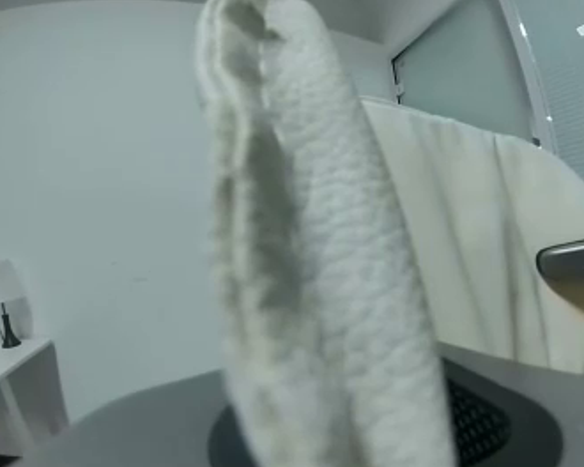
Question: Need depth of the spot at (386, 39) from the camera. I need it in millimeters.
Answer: About 1662 millimeters from the camera.

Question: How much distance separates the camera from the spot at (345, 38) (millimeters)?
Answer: Somewhere near 1639 millimeters.

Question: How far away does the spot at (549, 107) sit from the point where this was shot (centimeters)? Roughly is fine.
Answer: Estimated at 70 centimeters.

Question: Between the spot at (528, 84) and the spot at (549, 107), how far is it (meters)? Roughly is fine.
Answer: Around 0.15 meters, point to point.

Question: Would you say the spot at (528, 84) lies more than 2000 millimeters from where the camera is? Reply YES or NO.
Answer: NO

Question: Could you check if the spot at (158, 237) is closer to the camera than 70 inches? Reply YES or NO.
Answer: YES

